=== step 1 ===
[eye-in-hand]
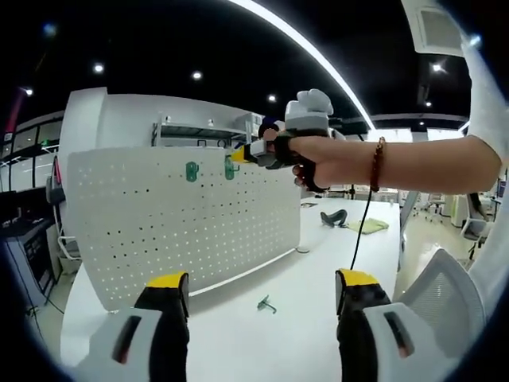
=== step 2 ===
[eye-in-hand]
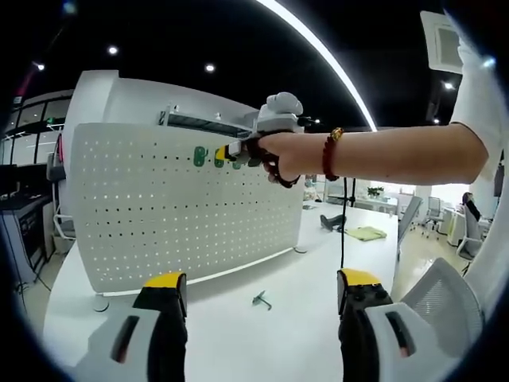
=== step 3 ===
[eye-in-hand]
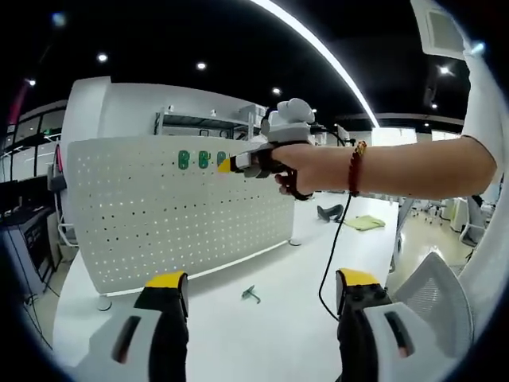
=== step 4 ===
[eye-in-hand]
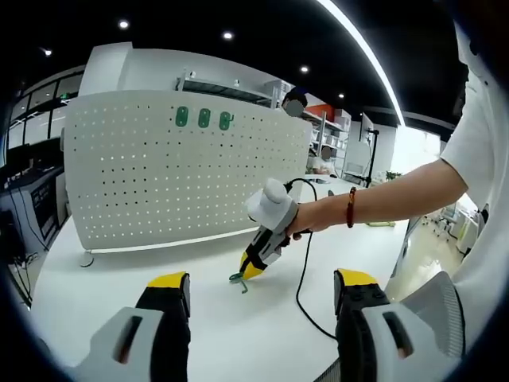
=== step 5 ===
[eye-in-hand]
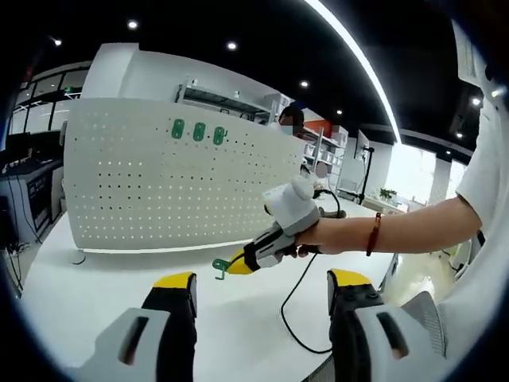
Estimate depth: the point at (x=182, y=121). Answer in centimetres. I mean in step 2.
216.3

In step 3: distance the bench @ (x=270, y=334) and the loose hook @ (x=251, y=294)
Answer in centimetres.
13.0

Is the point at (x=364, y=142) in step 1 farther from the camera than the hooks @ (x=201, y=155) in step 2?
Nope

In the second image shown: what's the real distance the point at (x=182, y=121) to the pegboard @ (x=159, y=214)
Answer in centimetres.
236.4

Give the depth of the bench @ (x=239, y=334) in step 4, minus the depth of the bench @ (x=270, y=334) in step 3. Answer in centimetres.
-3.7

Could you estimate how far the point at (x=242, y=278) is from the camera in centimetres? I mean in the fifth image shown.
37.2

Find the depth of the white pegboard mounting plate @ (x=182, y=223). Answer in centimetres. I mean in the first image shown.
34.9

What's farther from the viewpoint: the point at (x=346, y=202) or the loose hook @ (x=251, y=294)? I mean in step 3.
point at (x=346, y=202)

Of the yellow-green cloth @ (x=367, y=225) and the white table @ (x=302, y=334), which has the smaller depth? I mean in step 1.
white table

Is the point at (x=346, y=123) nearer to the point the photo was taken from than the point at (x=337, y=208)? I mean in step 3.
Nope

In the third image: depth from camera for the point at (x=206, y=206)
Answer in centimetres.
41.3

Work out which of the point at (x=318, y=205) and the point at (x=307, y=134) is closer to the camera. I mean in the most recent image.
point at (x=318, y=205)

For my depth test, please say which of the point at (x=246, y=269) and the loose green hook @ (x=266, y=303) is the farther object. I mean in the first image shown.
point at (x=246, y=269)

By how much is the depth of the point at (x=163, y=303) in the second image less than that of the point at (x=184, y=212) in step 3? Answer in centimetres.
31.2

